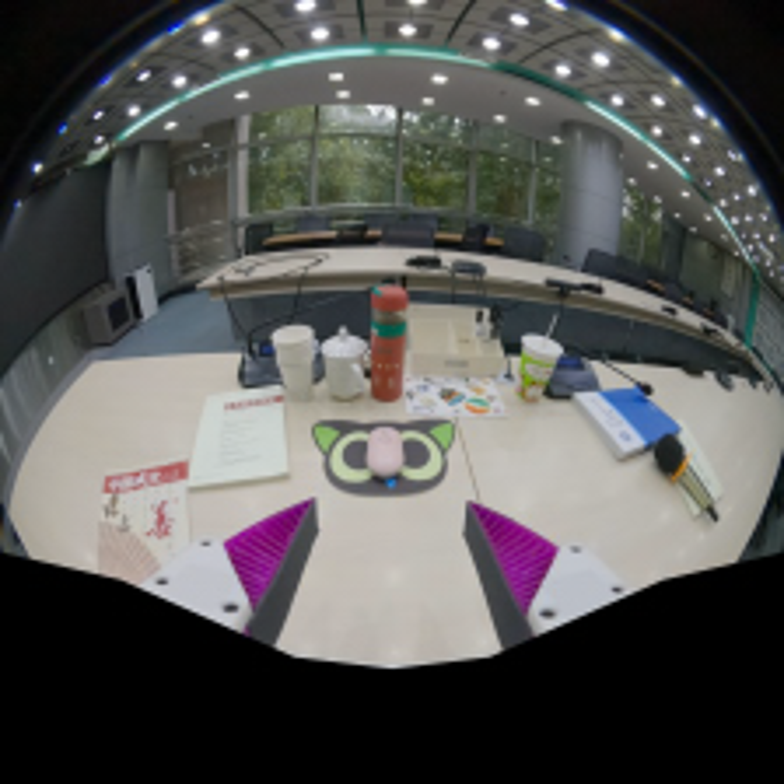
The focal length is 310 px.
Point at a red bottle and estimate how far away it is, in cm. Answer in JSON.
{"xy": [390, 302], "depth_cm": 50.8}
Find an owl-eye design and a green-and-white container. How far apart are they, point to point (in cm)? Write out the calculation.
Owl-eye design: pixel (344, 446), depth: about 50.6 cm
Green-and-white container: pixel (540, 355), depth: about 54.7 cm
Offset across the image: about 40.4 cm
Depth offset = 54.7 - 50.6 = 4.1 cm
Distance = sqrt(offset across the image^2 + depth offset^2) = sqrt(40.4^2 + 4.1^2) = 40.6 cm
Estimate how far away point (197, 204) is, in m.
3.52
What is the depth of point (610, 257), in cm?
265.7
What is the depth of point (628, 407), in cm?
58.0
